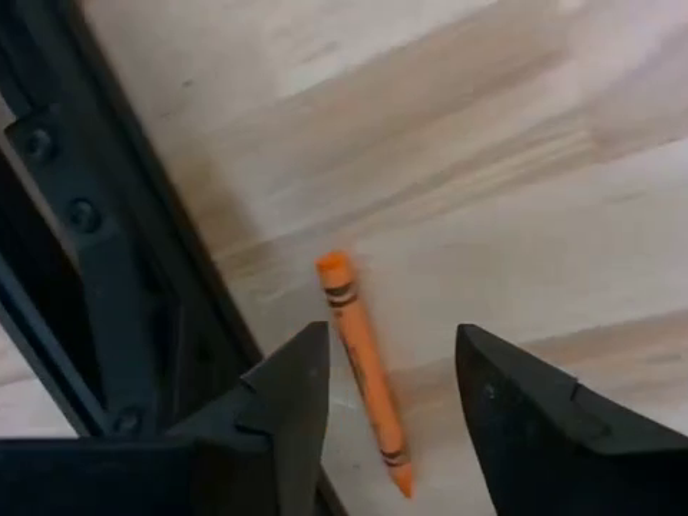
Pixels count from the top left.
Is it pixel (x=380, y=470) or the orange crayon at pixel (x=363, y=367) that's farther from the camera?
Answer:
Pixel (x=380, y=470) is further away.
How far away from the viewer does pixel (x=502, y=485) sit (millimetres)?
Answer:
80 millimetres.
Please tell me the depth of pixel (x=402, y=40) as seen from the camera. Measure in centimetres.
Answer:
Estimated at 11.0 centimetres.
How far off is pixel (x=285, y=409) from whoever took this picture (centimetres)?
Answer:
6.5 centimetres, roughly.
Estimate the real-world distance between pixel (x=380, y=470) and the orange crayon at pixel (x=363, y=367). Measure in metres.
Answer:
0.049 metres
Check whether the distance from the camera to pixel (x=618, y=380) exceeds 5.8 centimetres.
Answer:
yes
